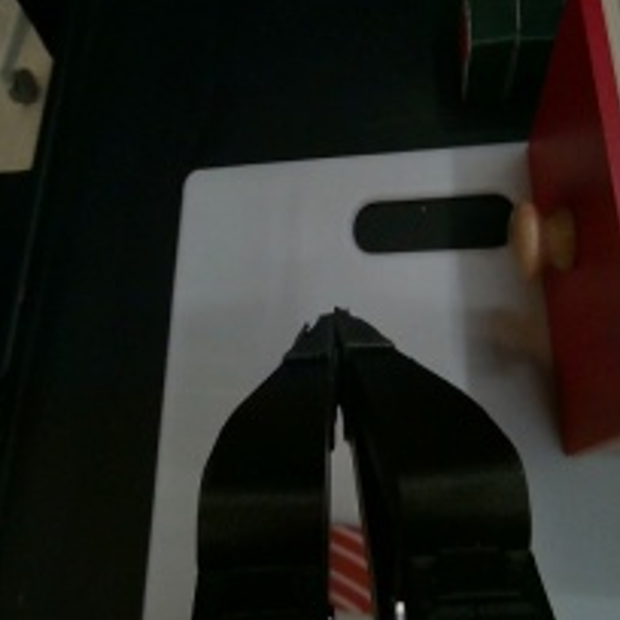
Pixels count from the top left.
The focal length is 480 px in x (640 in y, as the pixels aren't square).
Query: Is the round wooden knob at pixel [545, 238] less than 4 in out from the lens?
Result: no
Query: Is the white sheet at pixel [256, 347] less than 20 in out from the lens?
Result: yes
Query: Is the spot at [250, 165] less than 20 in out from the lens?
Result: yes
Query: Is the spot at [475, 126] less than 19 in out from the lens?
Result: yes
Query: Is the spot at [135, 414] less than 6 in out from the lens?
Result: no
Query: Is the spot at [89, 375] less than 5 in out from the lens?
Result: no
